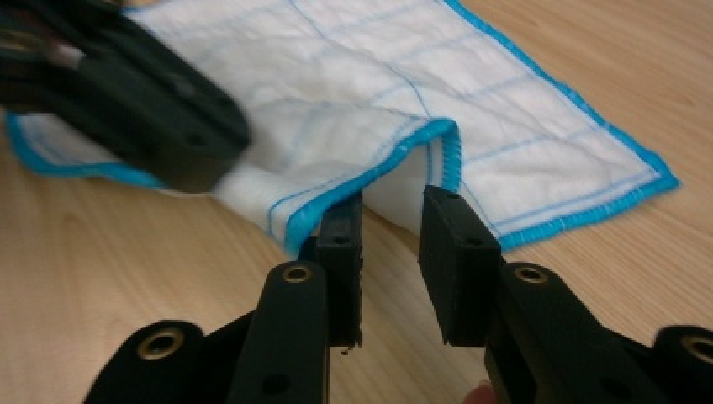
Where along the depth axis is pixel column 259, row 21, counting from the camera (inches)? A rough figure will do. approximately 10 inches
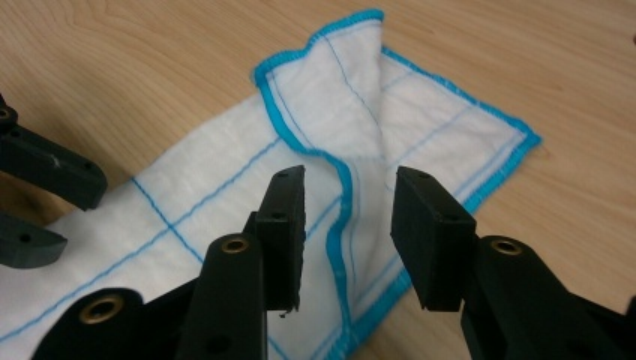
Where along the depth axis is pixel column 440, row 164, counting from the camera (inches)? A rough figure will do. approximately 7 inches
